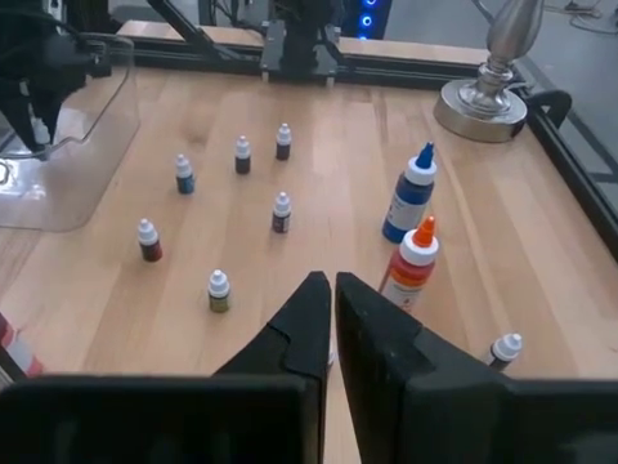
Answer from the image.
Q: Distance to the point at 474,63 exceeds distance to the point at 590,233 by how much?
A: 25.2 cm
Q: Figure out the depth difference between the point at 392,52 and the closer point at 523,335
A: 38.9 cm
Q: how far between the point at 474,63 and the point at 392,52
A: 14.7 cm
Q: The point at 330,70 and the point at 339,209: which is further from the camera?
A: the point at 330,70
